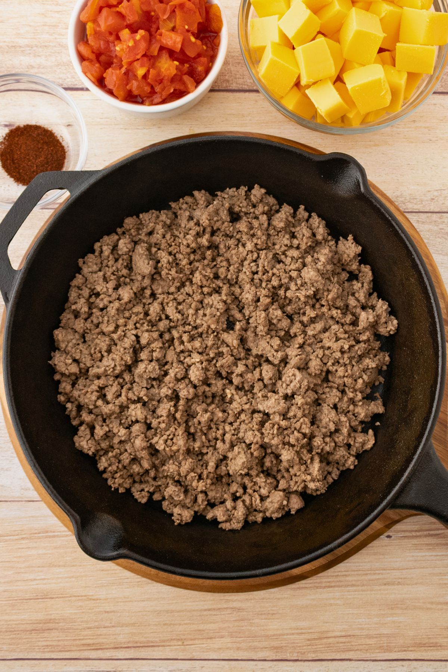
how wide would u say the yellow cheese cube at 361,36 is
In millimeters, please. 27 mm.
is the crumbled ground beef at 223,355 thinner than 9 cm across No.
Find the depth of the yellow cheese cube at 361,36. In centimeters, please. 41.9 cm.
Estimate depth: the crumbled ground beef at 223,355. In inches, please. 17.8 in.
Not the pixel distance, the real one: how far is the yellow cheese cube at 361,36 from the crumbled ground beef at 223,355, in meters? 0.213 m.
